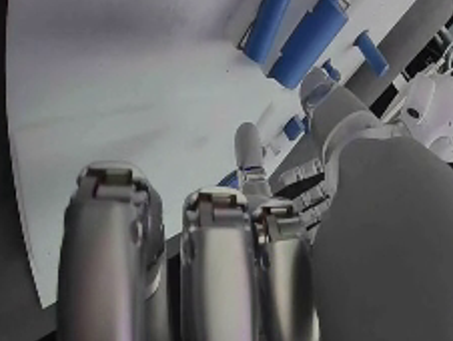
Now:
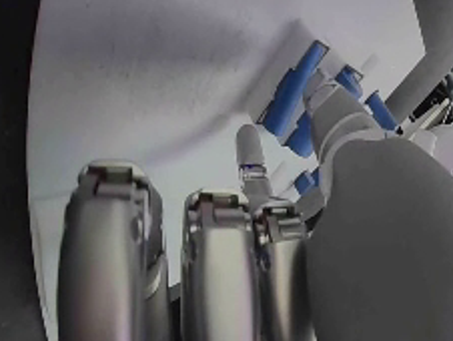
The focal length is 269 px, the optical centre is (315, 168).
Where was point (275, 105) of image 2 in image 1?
[256, 26]
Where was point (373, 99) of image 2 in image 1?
[364, 39]
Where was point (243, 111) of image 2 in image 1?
[225, 38]
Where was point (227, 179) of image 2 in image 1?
[213, 117]
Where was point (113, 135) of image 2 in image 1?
[90, 56]
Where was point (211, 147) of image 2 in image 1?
[193, 77]
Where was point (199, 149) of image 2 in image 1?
[181, 78]
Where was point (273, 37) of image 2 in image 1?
out of view
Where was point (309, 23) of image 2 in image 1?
out of view
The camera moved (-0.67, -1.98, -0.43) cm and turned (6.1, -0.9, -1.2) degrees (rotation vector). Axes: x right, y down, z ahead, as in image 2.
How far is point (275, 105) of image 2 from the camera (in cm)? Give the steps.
In image 1: (256, 26)
Lens distortion: too large to triangulate
Estimated depth ≈ 15.3 cm
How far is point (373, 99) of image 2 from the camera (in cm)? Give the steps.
In image 1: (364, 39)
Lens distortion: too large to triangulate
Estimated depth ≈ 28.5 cm
